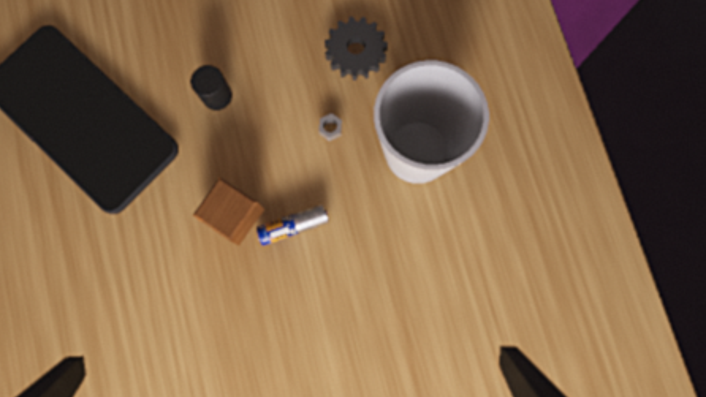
Work out how far the phone at pixel (81, 119) is from the gear at pixel (355, 60).
=> approx. 8.2 inches
Looking at this photo, what's the depth of the battery at pixel (292, 225)?
=> approx. 15.6 inches
Taking depth into account, what's the distance between the nut at pixel (326, 120) and the battery at pixel (292, 225)?
=> approx. 3.3 inches
Depth estimate for the gear at pixel (355, 60), please.
=> approx. 16.6 inches
Tell me the distance from the camera to the cube at pixel (228, 212).
=> approx. 14.9 inches
Report the point-to-point distance between the cube at pixel (228, 212) and the cup at pixel (429, 119).
=> approx. 6.2 inches
Report the depth value at the nut at pixel (326, 120).
=> approx. 16.5 inches
I'd like to know the distance between the cylinder at pixel (211, 87) and the spot at pixel (607, 348).
=> approx. 12.9 inches
